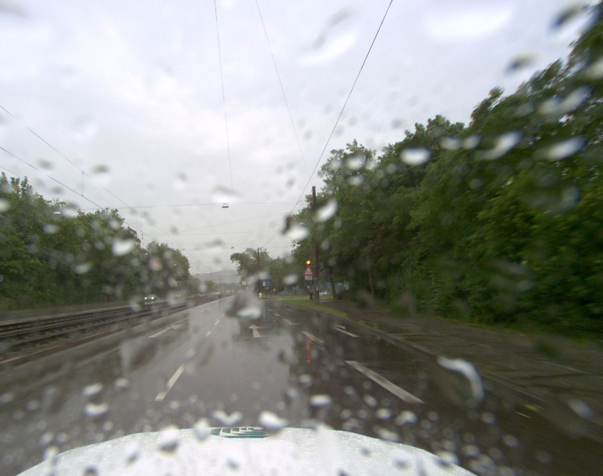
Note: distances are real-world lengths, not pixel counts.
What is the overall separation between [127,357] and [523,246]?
1175 cm

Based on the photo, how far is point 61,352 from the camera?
8.22 meters

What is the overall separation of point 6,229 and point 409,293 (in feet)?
149

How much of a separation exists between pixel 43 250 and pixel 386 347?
5031 cm

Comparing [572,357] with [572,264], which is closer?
[572,357]

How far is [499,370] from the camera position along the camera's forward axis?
7.03m

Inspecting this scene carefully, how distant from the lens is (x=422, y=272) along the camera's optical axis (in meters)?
21.3

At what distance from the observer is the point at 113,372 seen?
623 centimetres

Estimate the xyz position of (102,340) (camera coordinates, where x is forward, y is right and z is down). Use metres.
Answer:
(10.49, -6.42, 3.23)

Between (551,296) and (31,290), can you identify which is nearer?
(551,296)

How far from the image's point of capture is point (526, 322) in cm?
1272

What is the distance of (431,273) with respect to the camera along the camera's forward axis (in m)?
20.8

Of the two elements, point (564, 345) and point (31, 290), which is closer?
point (564, 345)

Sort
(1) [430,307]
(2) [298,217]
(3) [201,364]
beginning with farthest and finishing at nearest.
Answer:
(2) [298,217], (1) [430,307], (3) [201,364]

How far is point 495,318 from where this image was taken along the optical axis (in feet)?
47.2

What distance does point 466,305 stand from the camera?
16.5 meters

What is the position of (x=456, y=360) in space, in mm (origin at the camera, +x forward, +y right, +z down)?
(7927, 3080, 2535)

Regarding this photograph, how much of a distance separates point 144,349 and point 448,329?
10.4 metres

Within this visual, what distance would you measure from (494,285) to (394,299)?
57.4 feet

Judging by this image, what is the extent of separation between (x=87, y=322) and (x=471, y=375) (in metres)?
15.5

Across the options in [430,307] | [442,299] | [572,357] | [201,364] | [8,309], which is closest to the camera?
[201,364]

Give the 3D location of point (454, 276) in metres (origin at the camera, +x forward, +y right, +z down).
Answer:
(17.90, 6.63, 1.85)

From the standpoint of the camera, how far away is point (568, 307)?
34.3ft
